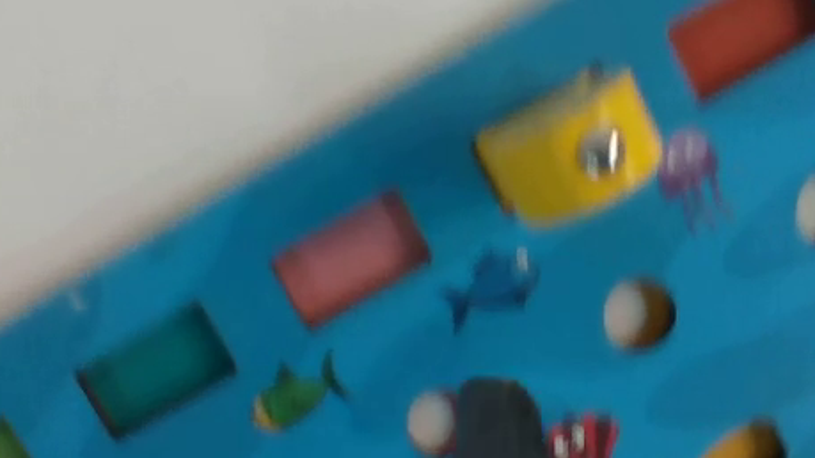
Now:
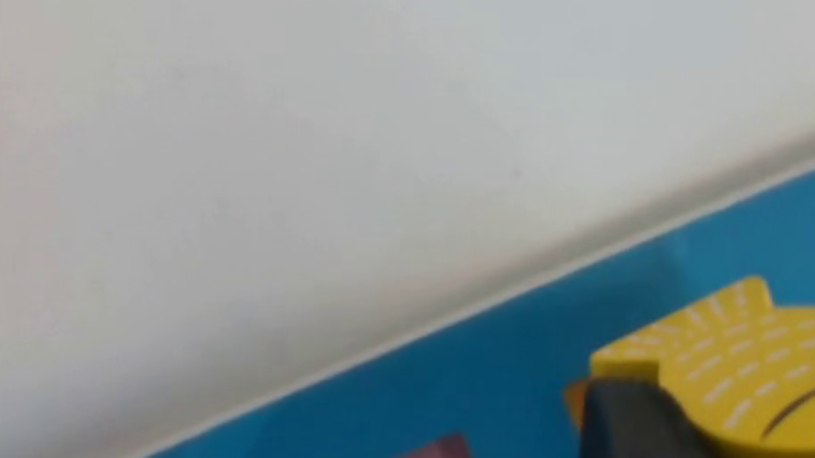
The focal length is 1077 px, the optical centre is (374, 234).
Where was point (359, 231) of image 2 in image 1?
[304, 50]
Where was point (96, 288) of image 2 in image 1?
[108, 116]
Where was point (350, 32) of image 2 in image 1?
out of view
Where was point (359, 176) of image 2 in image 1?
[298, 6]
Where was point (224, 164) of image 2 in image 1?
[194, 8]
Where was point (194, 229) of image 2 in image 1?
[177, 62]
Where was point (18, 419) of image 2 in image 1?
[61, 224]
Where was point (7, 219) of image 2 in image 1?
[35, 69]
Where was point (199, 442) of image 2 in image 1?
[198, 218]
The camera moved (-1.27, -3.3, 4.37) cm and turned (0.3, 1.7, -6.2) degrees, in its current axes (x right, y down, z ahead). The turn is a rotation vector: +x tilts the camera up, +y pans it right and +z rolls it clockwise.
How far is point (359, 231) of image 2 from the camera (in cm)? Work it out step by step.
Match in image 1: (304, 50)
Lens distortion: small
Corrected for the turn = (304, 50) rotated by (-0.3, -1.7, 6.2) degrees = (292, 47)
Disparity in y = 47 - 231 = -184 px
Pixels from centre = 47 - 234 = -187 px
Depth = (focal length * move down - pixels from centre * move ahead) / disparity = (1077 * (-3.3) - (-187) * 4.37) / (-184) = (-3554.1 - (-817.19)) / (-184) = -2736.91 / (-184) = 14.9 cm
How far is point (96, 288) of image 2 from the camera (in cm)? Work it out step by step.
Match in image 1: (108, 116)
Lens distortion: small
Corrected for the turn = (108, 116) rotated by (-0.3, -1.7, 6.2) degrees = (88, 91)
Disparity in y = 91 - 288 = -197 px
Pixels from centre = 91 - 234 = -143 px
Depth = (focal length * move down - pixels from centre * move ahead) / disparity = (1077 * (-3.3) - (-143) * 4.37) / (-197) = (-3554.1 - (-624.91)) / (-197) = -2929.19 / (-197) = 14.9 cm
